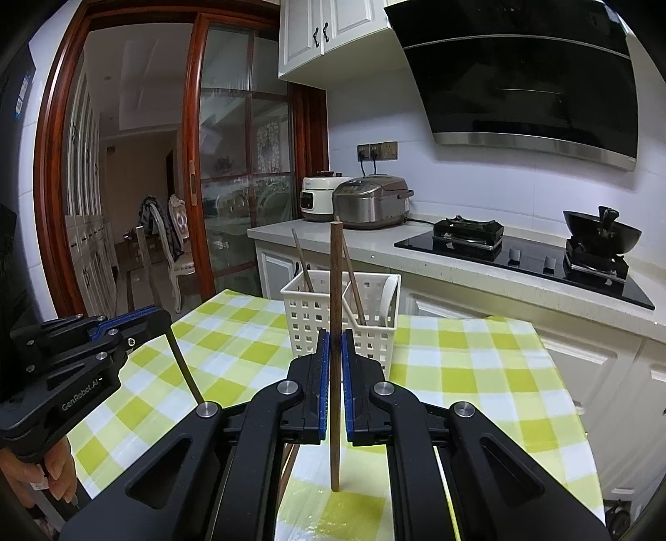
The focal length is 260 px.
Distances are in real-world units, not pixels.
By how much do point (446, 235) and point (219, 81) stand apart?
1.352 m

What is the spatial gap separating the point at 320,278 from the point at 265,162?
4.062ft

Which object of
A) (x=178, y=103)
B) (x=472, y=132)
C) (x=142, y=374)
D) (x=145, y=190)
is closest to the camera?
(x=142, y=374)

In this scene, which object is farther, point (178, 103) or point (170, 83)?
point (178, 103)

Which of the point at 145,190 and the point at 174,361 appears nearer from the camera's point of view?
the point at 174,361

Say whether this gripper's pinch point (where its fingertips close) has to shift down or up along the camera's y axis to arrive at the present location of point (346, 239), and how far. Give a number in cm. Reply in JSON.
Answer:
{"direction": "up", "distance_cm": 16.0}

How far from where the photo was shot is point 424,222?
113.0 centimetres

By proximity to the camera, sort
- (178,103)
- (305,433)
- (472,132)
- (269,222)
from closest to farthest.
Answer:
(305,433)
(472,132)
(269,222)
(178,103)

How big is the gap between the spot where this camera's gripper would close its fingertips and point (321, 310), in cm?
19.3

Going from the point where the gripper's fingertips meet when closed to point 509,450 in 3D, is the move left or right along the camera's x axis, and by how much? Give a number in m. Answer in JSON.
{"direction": "right", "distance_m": 0.047}

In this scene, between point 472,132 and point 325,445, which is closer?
point 325,445

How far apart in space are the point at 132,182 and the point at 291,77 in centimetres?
455.0

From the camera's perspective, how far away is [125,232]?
12.284ft

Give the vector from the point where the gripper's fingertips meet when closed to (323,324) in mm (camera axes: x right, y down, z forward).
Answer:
(-16, 27, 201)

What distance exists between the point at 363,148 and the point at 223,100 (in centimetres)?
82.8

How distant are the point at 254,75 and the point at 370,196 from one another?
106.6 centimetres

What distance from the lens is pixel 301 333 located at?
344mm

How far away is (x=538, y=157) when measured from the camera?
707 millimetres

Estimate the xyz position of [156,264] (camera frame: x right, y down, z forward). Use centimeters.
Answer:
(-305.0, -18.2, 364.7)

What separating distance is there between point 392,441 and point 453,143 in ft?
3.725

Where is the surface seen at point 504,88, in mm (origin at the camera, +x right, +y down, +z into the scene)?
(592, -652, 568)

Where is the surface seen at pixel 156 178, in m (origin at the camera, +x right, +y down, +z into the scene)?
(-3.613, -1.959, 4.020)

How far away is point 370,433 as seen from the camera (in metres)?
0.065

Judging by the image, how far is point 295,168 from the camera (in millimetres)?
1495

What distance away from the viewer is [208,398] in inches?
12.72

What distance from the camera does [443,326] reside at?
19.34 inches

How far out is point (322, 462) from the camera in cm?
23.3
